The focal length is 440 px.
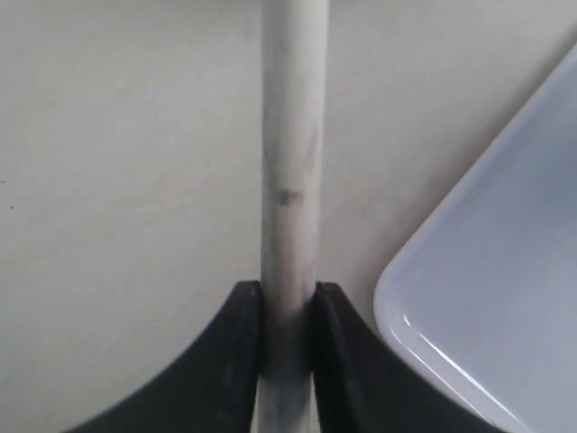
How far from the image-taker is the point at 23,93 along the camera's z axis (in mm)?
274

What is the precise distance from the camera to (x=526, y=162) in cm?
25.9

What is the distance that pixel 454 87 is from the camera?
0.27m

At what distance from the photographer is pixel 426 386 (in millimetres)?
73

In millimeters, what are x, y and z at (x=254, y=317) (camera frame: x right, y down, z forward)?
(-7, 26, 96)

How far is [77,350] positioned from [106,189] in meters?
0.09

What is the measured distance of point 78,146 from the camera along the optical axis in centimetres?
26.8

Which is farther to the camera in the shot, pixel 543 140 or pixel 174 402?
pixel 543 140

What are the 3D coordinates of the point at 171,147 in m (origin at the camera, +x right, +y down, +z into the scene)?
(-0.069, -0.029, 0.267)

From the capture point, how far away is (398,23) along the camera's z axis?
0.28 m

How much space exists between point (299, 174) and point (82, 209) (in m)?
0.20

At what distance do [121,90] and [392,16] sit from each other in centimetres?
17.3

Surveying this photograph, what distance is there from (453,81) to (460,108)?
0.057ft

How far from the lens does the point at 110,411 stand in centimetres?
6.2

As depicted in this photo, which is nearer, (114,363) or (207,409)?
(207,409)

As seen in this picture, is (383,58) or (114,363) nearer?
(114,363)

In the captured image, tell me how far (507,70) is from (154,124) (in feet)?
0.70

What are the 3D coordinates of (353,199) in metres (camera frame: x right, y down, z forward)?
(0.039, 0.002, 0.259)

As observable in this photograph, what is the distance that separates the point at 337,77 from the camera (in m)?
0.27

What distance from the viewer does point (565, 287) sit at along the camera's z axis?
248 millimetres

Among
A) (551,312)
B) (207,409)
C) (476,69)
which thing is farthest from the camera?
(476,69)

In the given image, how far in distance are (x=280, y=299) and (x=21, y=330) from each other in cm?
21.4

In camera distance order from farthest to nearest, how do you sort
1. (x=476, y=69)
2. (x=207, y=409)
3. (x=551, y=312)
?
(x=476, y=69)
(x=551, y=312)
(x=207, y=409)
